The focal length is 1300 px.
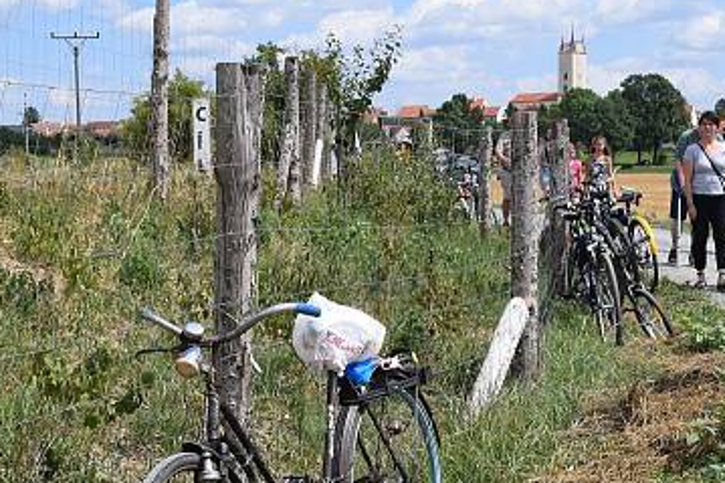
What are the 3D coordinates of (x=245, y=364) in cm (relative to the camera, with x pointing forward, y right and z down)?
(501, -45, 48)

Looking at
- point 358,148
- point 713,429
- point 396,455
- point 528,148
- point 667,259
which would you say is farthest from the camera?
point 667,259

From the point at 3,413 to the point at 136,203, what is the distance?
17.3 ft

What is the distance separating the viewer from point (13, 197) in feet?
34.1

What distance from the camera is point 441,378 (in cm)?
796

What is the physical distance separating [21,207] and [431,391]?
4.09 metres

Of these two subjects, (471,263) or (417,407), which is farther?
(471,263)

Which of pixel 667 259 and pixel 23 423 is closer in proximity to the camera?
pixel 23 423

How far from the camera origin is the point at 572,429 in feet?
23.9

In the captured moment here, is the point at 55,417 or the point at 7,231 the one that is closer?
the point at 55,417

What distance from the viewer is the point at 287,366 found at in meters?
7.37

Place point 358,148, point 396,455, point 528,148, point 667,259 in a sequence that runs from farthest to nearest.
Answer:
point 667,259 → point 358,148 → point 528,148 → point 396,455

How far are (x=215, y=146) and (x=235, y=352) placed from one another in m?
0.79

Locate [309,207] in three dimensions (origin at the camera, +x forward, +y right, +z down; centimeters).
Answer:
(1203, -49, -32)

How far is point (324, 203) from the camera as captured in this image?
1235 centimetres

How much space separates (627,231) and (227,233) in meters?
6.35

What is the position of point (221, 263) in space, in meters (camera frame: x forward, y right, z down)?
(4.89, -0.53, 0.08)

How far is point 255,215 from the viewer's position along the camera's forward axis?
16.5 ft

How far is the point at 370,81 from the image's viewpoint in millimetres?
28092

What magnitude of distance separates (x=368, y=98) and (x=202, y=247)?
64.2ft

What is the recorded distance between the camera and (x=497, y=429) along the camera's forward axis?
6.87 metres

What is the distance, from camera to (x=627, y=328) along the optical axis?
1046 centimetres

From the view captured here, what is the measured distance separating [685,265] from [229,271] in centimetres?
1221
